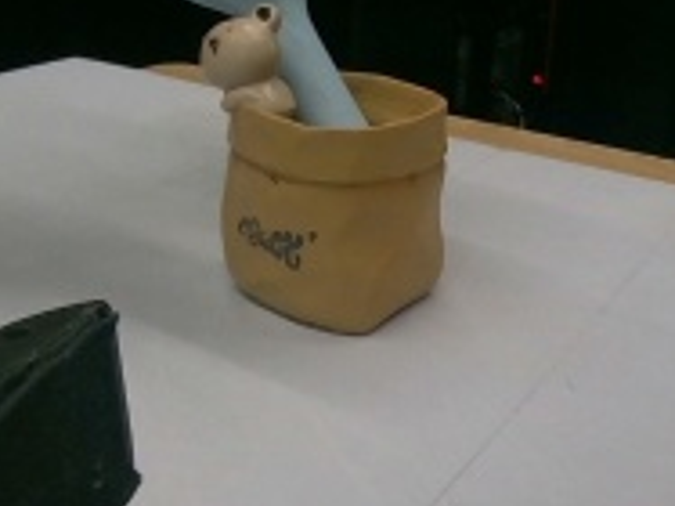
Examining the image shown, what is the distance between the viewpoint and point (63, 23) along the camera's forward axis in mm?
1442

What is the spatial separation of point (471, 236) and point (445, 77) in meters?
1.41

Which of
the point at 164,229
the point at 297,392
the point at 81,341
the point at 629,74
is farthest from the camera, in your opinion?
the point at 629,74

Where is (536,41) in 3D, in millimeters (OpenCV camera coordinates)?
(497, -525, 1940)

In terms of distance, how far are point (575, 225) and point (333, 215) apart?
15.3 centimetres

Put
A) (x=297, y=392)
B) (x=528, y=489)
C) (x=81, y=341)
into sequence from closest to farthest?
1. (x=81, y=341)
2. (x=528, y=489)
3. (x=297, y=392)

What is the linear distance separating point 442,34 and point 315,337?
4.859ft

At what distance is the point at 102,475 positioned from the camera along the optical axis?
0.08 metres

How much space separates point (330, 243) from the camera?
269 millimetres

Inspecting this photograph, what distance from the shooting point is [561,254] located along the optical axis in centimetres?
33.8

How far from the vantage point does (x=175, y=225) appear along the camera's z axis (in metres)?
0.38

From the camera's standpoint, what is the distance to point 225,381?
263 mm

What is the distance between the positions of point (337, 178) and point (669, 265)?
6.33 inches

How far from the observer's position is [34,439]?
2.80 inches

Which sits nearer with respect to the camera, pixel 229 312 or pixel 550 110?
pixel 229 312

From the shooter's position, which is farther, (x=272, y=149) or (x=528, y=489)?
(x=272, y=149)

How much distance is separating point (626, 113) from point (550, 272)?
1.52 meters

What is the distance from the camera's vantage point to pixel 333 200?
26.2 centimetres

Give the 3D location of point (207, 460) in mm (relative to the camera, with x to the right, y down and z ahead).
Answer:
(-36, 60, 228)

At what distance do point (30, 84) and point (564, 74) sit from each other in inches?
57.99

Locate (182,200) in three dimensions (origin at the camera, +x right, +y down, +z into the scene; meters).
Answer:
(-0.074, -0.025, 0.404)

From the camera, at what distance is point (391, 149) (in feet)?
0.84

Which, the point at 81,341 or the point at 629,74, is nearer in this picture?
the point at 81,341
